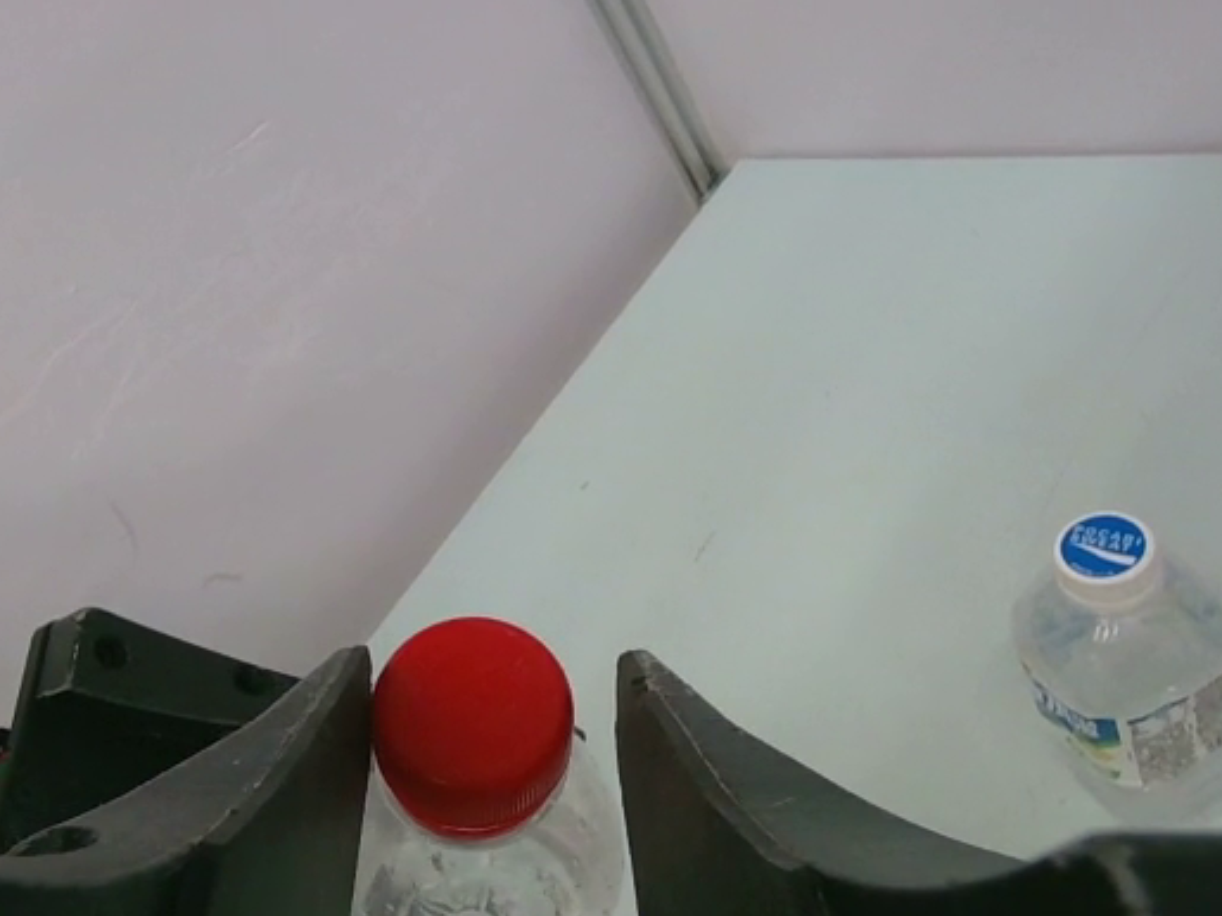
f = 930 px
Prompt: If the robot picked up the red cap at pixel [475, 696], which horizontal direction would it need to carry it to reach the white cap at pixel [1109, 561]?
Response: Right.

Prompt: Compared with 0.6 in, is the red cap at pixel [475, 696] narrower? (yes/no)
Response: No.

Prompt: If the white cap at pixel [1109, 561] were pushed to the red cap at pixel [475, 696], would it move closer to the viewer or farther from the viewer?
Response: Closer.

